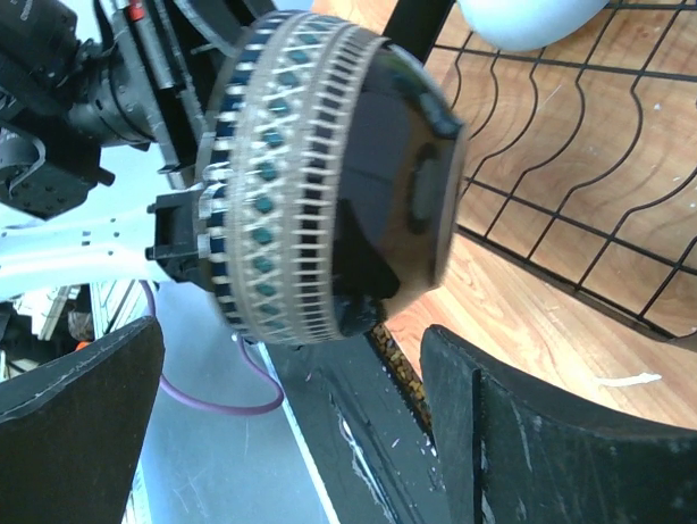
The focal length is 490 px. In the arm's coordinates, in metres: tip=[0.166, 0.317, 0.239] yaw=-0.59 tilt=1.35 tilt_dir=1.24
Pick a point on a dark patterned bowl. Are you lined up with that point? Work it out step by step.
Dark patterned bowl: at (333, 158)
Spot straight below the gripper: (589, 385)
Error right in the picture ≈ 0.042 m (measured parallel to the ground, though from here the point appears left of the landing spot)
Error up in the picture ≈ 0.031 m
Picture right, in the arm's axes = (cos(yaw), sin(yaw)) = (cos(-0.59), sin(-0.59)) = (0.831, -0.556)
Picture up, in the arm's axes = (-sin(yaw), cos(yaw)) = (0.556, 0.831)
Move = error right * picture right + error up * picture up = 0.042 * (0.831, -0.556) + 0.031 * (0.556, 0.831) = (0.052, 0.002) m
New position = tip + move = (0.166, 0.317) + (0.052, 0.002) = (0.218, 0.319) m
Distance to move = sqrt(0.052^2 + 0.002^2) = 0.052 m
Lined up (within 0.02 m)? 0.052 >= 0.02, so no
